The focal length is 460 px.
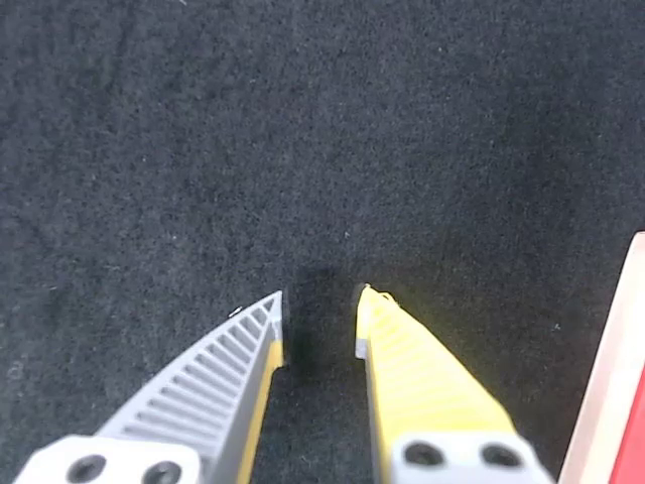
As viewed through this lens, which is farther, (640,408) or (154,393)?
(640,408)

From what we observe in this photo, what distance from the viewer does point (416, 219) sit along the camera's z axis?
14.5cm

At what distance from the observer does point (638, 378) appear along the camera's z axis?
141mm

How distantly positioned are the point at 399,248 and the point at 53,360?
10.8 centimetres

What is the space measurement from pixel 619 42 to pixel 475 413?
0.456ft

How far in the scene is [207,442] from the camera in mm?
77

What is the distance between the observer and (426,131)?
0.478 ft

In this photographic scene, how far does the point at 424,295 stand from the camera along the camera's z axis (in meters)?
0.15

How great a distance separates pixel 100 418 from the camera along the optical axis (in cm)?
13.5

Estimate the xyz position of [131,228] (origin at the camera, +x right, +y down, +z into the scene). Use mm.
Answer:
(-53, -2, 135)

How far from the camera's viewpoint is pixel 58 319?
0.13m

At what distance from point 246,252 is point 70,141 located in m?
0.06

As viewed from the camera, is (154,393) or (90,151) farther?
(90,151)

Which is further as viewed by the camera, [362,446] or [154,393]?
[362,446]

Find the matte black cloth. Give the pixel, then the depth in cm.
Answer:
(302, 121), 14.1 cm

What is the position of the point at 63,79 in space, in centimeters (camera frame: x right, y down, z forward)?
(-7.1, -4.5, 13.2)

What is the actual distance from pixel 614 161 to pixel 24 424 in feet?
0.66

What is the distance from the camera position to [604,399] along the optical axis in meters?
0.14
